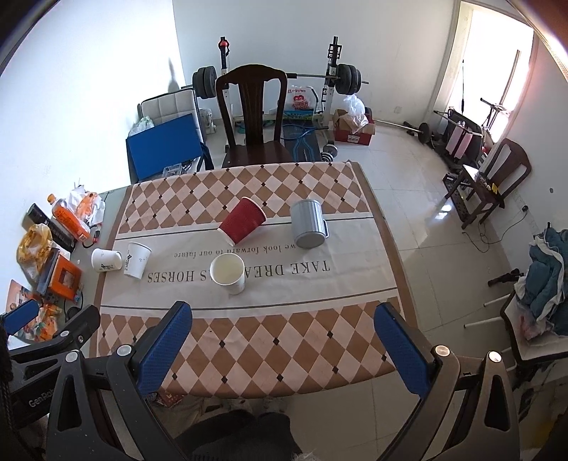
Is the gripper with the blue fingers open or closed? The gripper is open.
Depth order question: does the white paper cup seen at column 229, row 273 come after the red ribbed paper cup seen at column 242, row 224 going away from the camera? No.
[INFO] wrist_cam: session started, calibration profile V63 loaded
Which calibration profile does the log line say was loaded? The log line says calibration profile V63 was loaded.
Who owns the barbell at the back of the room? The photo can't tell me who owns the barbell.
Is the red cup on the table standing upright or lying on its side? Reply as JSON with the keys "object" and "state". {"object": "red cup", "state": "lying on its side"}
